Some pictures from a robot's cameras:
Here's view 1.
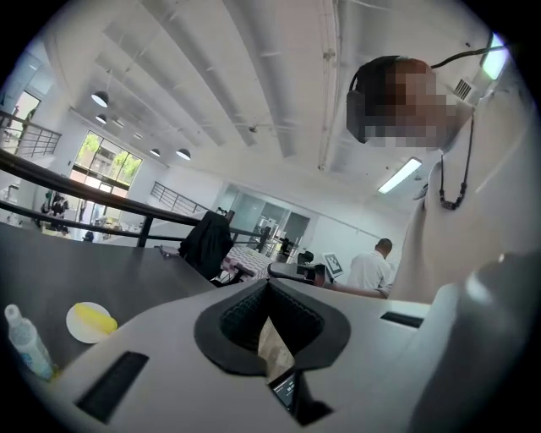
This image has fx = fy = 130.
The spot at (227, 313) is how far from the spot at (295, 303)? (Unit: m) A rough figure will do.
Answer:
roughly 0.04 m
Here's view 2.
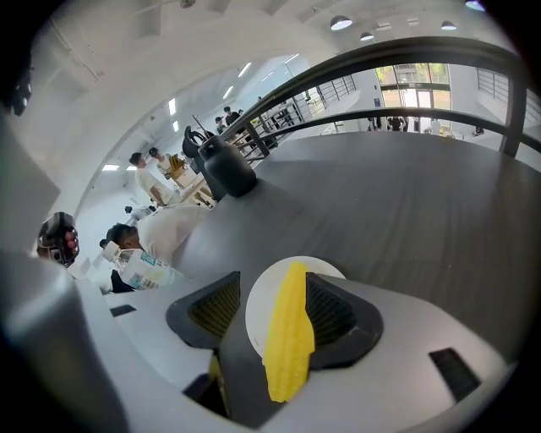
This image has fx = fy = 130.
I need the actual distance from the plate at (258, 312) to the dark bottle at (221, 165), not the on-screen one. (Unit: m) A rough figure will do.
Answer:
It's about 0.38 m.
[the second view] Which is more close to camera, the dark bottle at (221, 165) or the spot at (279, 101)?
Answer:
I'd say the dark bottle at (221, 165).
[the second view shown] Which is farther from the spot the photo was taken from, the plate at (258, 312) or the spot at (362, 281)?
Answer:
The plate at (258, 312), I'd say.
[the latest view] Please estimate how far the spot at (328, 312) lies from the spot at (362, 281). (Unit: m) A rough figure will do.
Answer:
~0.07 m
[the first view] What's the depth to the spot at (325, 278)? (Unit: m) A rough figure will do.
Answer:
Approximately 0.29 m.
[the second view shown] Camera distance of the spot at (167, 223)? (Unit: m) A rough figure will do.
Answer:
Maybe 0.58 m.
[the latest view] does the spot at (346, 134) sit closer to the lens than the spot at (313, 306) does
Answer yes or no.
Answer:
no
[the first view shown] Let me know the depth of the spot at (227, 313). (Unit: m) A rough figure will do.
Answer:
Close to 0.06 m.
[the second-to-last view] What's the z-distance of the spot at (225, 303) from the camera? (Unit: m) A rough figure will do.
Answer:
About 0.07 m from the camera.
